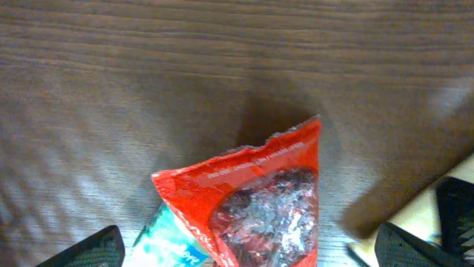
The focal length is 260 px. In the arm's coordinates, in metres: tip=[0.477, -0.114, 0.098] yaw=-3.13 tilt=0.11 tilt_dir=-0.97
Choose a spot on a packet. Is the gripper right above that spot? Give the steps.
Packet: at (168, 249)
Spot straight below the gripper: (256, 162)
Gap right in the picture ~ -0.067 m
Gap up in the picture ~ -0.081 m
Picture right, in the arm's axes = (cos(yaw), sin(yaw)) = (cos(-3.13), sin(-3.13)) = (-1.000, -0.012)
Picture up, in the arm's axes = (-sin(yaw), cos(yaw)) = (0.012, -1.000)
Move = gap right * picture right + gap up * picture up = -0.067 * (-1.000, -0.012) + (-0.081) * (0.012, -1.000) = (0.066, 0.082) m
Target = tip + move = (0.477, -0.114) + (0.066, 0.082) = (0.543, -0.032) m
Length of the move = sqrt(0.066**2 + 0.082**2) = 0.105 m
Lined up (within 0.02 m)? 0.105 >= 0.02, so no
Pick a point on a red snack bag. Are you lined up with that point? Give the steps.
Red snack bag: at (240, 197)
Spot straight below the gripper: (256, 162)
Gap right in the picture ~ -0.009 m
Gap up in the picture ~ -0.019 m
Picture right, in the arm's axes = (cos(yaw), sin(yaw)) = (cos(-3.13), sin(-3.13)) = (-1.000, -0.012)
Picture up, in the arm's axes = (-sin(yaw), cos(yaw)) = (0.012, -1.000)
Move = gap right * picture right + gap up * picture up = -0.009 * (-1.000, -0.012) + (-0.019) * (0.012, -1.000) = (0.009, 0.019) m
Target = tip + move = (0.477, -0.114) + (0.009, 0.019) = (0.486, -0.095) m
Length of the move = sqrt(0.009**2 + 0.019**2) = 0.021 m
Lined up (within 0.02 m)? 0.021 >= 0.02, so no
